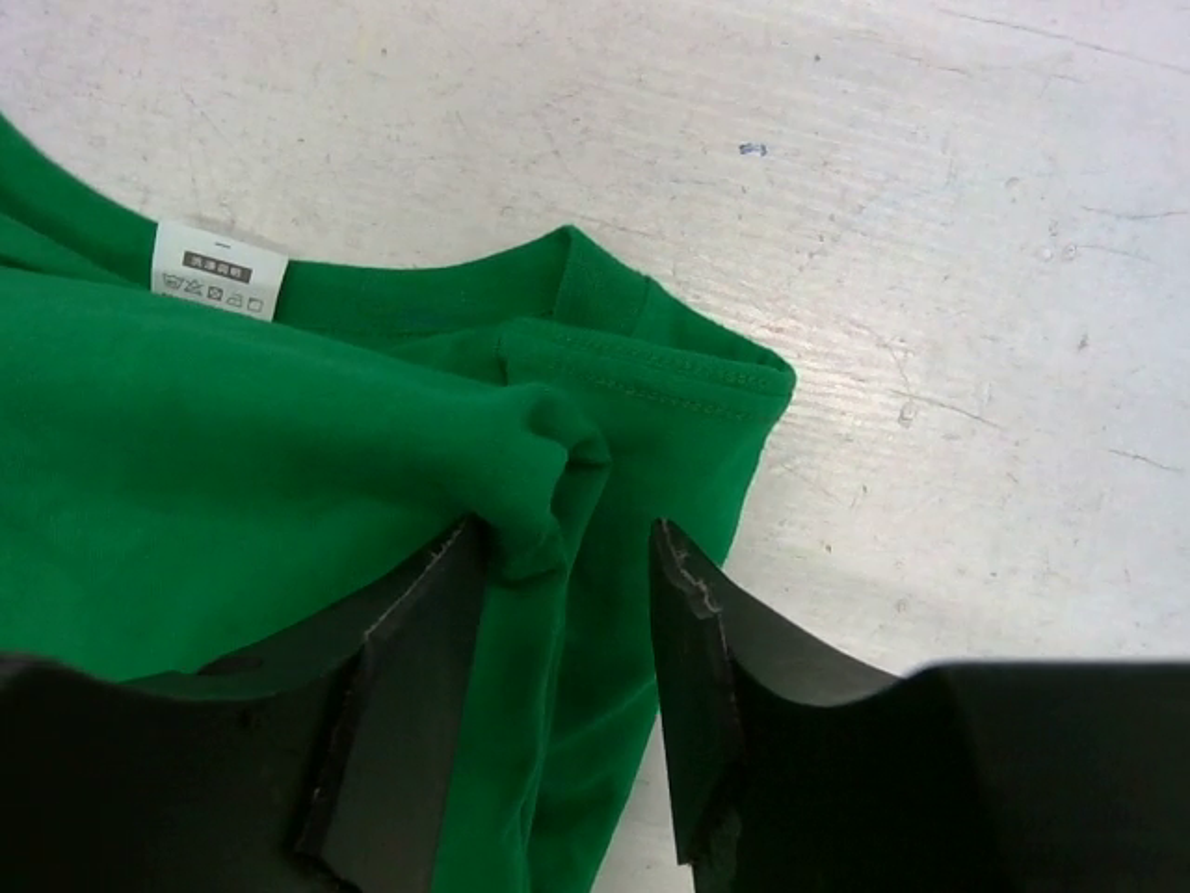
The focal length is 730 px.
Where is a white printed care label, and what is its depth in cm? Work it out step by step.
Location: (205, 268)
Edge pixels: (153, 254), (279, 286)
Size in the image = √((279 - 153)² + (286 - 254)²) = 130 px
Physical size ≈ 3.1 cm
Depth = focal length × physical size / size in the image = 730 × 3.1 / 130 = 17.4 cm
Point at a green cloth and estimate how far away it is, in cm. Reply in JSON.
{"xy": [212, 469], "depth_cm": 16.0}
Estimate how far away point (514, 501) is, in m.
0.149
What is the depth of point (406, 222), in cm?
18.6
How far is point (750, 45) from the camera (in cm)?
18.1
